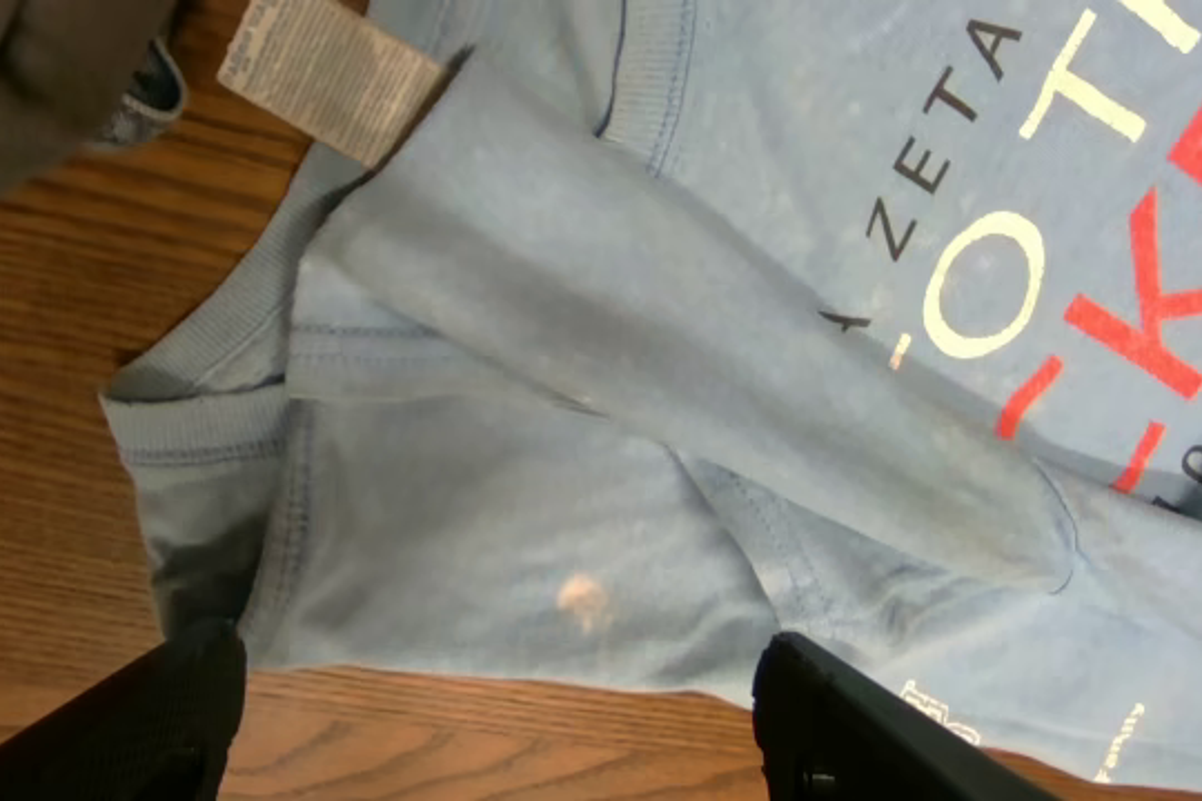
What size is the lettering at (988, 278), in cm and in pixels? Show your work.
Physical size ≈ 3.9 cm
Opposite edges: (957, 357), (1014, 214)
Size in pixels = √((1014 - 957)² + (357 - 214)²) = 154 px
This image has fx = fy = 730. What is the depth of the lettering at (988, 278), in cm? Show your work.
Distance = focal length · physical size / size in pixels = 730 · 3.9 / 154 = 18.5 cm
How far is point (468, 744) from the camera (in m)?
0.223
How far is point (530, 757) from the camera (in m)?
0.227
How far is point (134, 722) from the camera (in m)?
0.069
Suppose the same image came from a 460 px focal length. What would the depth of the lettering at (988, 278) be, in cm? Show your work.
Distance = focal length · physical size / size in pixels = 460 · 3.9 / 154 = 11.6 cm
